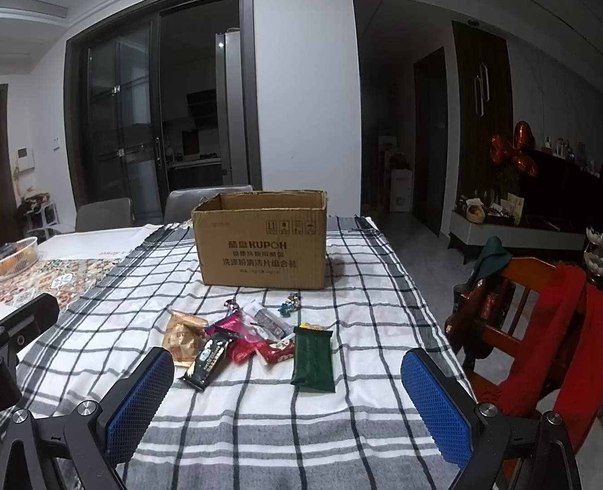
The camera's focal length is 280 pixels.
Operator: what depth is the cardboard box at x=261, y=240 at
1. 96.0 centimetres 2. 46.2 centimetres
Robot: 2
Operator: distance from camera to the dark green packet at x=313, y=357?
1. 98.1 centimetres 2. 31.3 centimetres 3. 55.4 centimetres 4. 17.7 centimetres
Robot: 2
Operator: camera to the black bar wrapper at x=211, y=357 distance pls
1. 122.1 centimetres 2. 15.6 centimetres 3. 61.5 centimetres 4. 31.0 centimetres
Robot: 4
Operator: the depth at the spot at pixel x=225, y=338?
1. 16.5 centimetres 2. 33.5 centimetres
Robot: 2
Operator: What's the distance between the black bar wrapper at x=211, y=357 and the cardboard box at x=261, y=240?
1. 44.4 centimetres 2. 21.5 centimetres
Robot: 2
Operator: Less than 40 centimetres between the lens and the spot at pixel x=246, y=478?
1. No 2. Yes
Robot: 2
